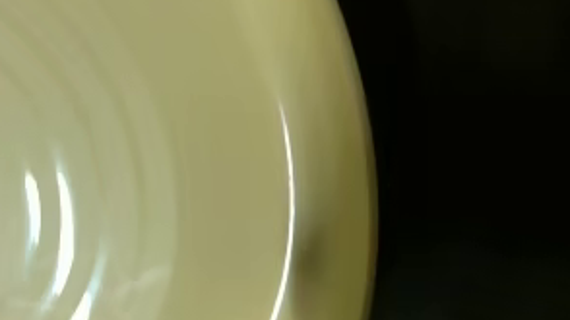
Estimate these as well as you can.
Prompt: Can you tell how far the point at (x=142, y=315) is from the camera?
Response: That's 0.124 m.

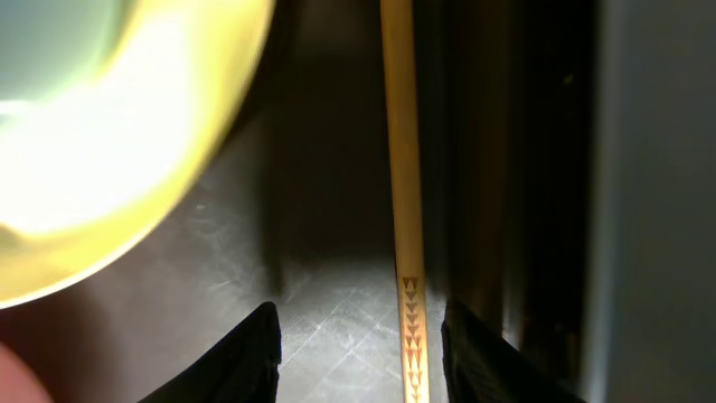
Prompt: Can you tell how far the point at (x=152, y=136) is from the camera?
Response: That's 0.091 m.

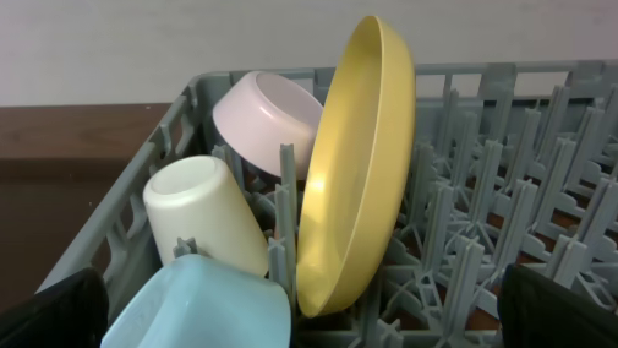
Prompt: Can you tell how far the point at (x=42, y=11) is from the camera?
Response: That's 0.552 m.

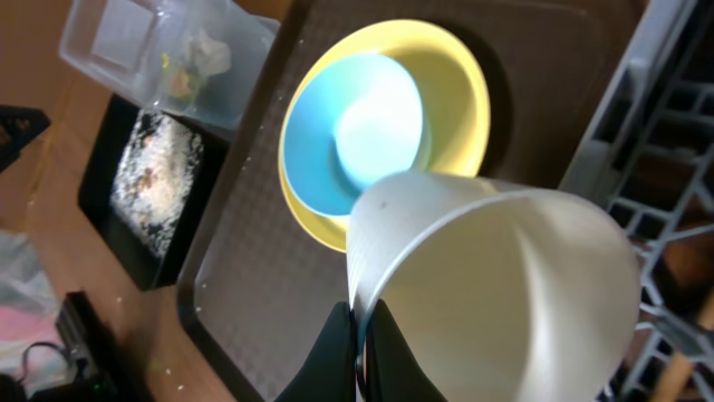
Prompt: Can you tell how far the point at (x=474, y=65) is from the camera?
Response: That's 0.246 m.

